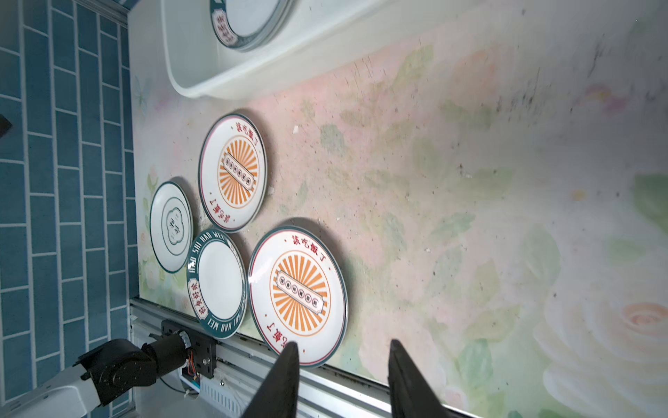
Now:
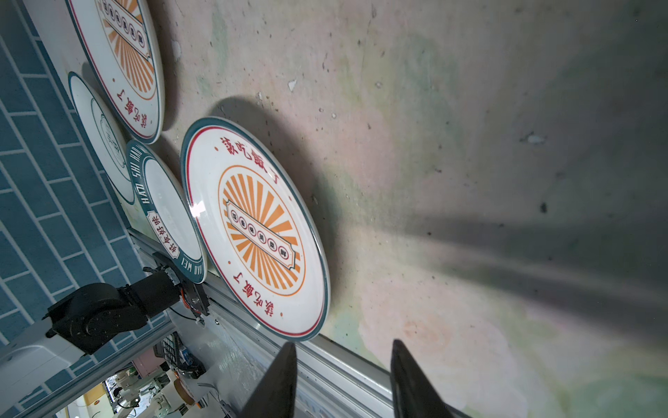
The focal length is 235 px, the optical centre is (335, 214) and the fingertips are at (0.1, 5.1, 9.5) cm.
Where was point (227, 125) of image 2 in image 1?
[300, 230]
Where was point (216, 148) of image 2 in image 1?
[285, 240]
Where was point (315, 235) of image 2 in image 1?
[344, 286]
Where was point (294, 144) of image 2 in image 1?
[334, 243]
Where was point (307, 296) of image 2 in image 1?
[327, 332]
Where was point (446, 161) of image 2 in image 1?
[402, 255]
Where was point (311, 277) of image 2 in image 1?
[333, 317]
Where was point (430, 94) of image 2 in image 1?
[395, 232]
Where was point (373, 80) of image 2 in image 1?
[374, 223]
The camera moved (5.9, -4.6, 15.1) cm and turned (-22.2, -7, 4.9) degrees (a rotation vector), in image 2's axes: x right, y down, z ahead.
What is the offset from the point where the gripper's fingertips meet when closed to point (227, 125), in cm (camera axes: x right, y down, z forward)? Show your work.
Match in image 1: (300, 230)
Lens distortion: small
With the camera's turn undone = (300, 230) rotated by (22.2, 7, -4.9) degrees = (326, 138)
Disparity in x = 326 − 227 = 99 px
Pixels from centre = 326 − 335 = -9 px
Depth = (focal length × move right − pixels from centre × move ahead) / disparity = (235 × 5.9 − (-9) × 15.1) / 99 = (1386.5 − (-135.9)) / 99 = 1522.4 / 99 = 15.4 cm
Right of the camera ≈ -7.2 cm
Down from the camera ≈ -5.5 cm
Offset = (right, down, depth) − fingertips = (-7.2, -5.5, 15.4) − (0.1, 5.1, 9.5) = (-7.3, -10.6, 5.9) cm
Between the fingers? no
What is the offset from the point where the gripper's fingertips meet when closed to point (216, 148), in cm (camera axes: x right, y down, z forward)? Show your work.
Match in image 1: (285, 240)
Lens distortion: small
With the camera's turn undone = (285, 240) rotated by (22.2, 7, -4.9) degrees = (312, 151)
Disparity in x = 312 − 216 = 96 px
Pixels from centre = 312 − 335 = -23 px
Depth = (focal length × move right − pixels from centre × move ahead) / disparity = (235 × 5.9 − (-23) × 15.1) / 96 = (1386.5 − (-347.3)) / 96 = 1733.8 / 96 = 18.1 cm
Right of the camera ≈ -9.2 cm
Down from the camera ≈ -4.8 cm
Offset = (right, down, depth) − fingertips = (-9.2, -4.8, 18.1) − (0.1, 5.1, 9.5) = (-9.3, -9.9, 8.6) cm
Between the fingers? no
